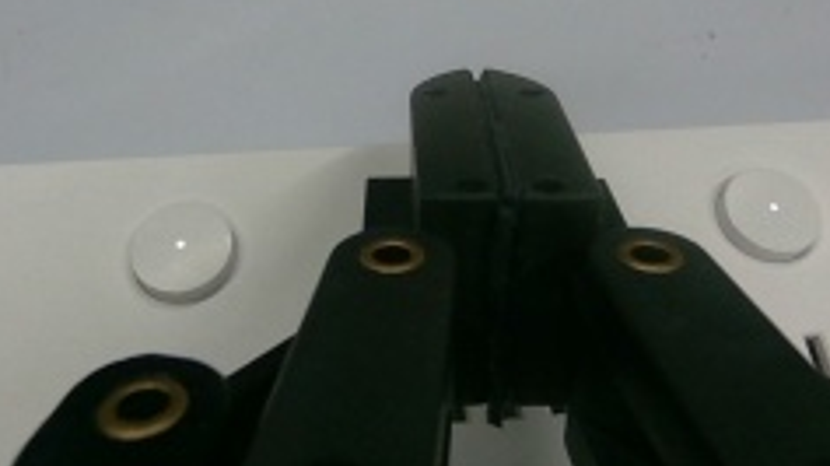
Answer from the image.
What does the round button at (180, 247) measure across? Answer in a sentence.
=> The width of the round button at (180, 247) is 1.4 cm.
